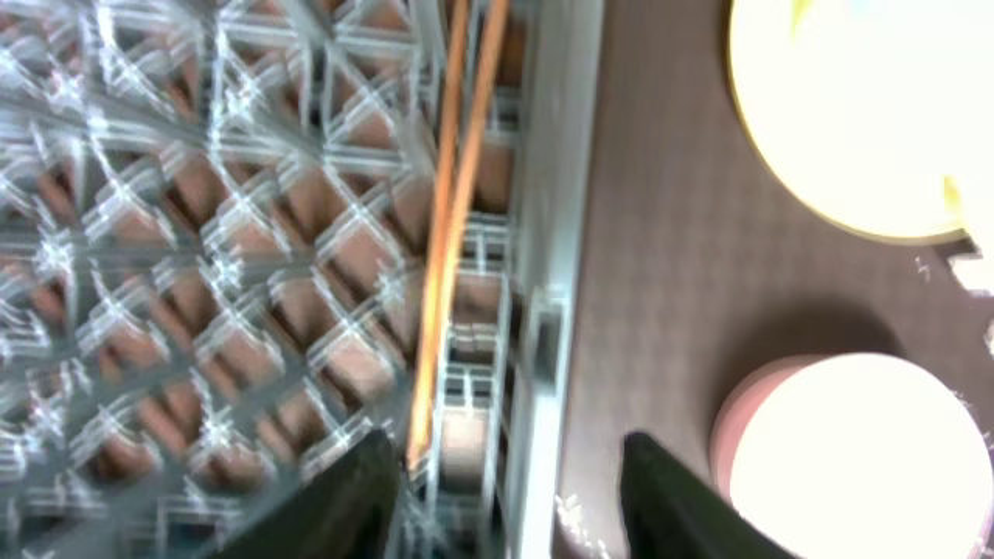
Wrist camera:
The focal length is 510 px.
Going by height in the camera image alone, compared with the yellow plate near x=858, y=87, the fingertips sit lower.
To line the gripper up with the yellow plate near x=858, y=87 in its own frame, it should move 168 mm right and 50 mm up.
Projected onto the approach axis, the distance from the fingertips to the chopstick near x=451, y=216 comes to 162 mm.
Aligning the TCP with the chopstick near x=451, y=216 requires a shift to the left.
